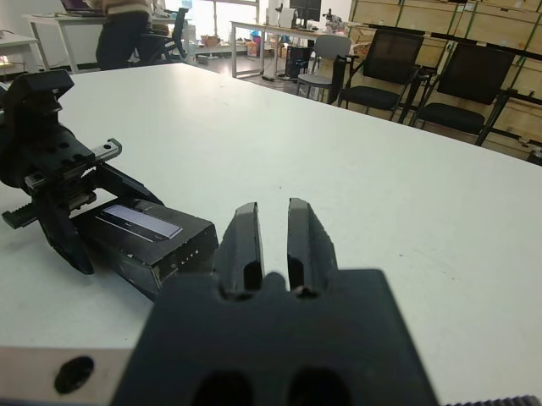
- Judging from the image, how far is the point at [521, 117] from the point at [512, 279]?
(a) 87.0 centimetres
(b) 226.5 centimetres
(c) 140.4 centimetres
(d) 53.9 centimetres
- (b)
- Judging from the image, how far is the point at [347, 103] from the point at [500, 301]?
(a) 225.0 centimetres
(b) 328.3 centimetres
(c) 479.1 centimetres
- (a)
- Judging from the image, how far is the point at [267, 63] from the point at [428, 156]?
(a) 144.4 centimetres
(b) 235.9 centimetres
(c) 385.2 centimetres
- (c)
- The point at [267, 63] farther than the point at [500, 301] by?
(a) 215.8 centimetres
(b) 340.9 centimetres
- (b)
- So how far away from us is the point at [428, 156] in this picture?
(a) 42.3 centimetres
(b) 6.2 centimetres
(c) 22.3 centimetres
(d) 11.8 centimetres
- (a)
